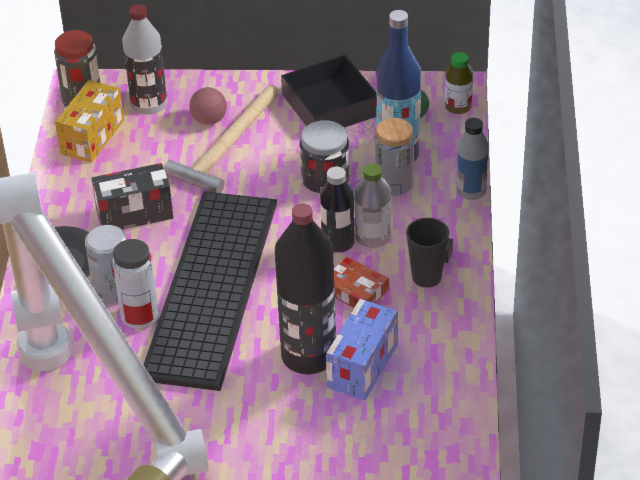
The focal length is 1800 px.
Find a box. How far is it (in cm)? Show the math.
Location: (89, 121)
Edge pixels: (64, 154), (115, 87)
Span in pixels = sqrt((115 - 64)^2 + (154 - 87)^2) = 84 px
Actual span ≈ 15.2 cm
Distance = focal length * actual span / span in pixels = 1800 * 15.2 / 84 = 325.7 cm
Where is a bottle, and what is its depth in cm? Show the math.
Location: (399, 79)
Edge pixels: (376, 85), (420, 85)
Span in pixels = 420 - 376 = 44 px
Actual span ≈ 7.5 cm
Distance = focal length * actual span / span in pixels = 1800 * 7.5 / 44 = 306.8 cm
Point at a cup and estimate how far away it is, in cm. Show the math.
Location: (427, 250)
Edge pixels: (427, 218), (427, 287)
Span in pixels = 287 - 218 = 69 px
Actual span ≈ 11.4 cm
Distance = focal length * actual span / span in pixels = 1800 * 11.4 / 69 = 297.4 cm
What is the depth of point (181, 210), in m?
3.104
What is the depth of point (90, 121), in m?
3.161
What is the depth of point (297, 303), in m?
2.716
